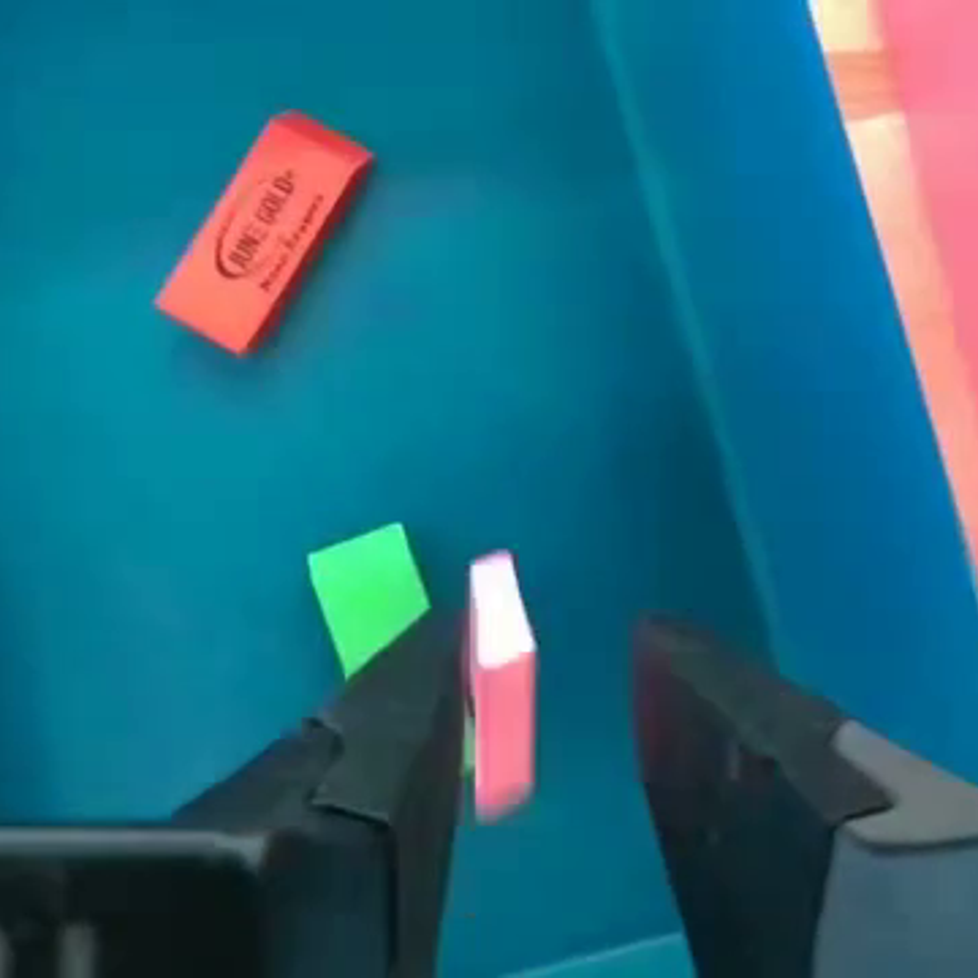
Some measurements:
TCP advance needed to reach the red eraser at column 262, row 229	0.083 metres
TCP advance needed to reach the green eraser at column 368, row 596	0.058 metres
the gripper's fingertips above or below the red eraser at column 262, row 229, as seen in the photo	below
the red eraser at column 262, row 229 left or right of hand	left
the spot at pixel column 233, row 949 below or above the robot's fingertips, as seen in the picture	below
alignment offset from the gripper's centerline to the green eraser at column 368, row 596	0.032 metres to the left and 0.021 metres down
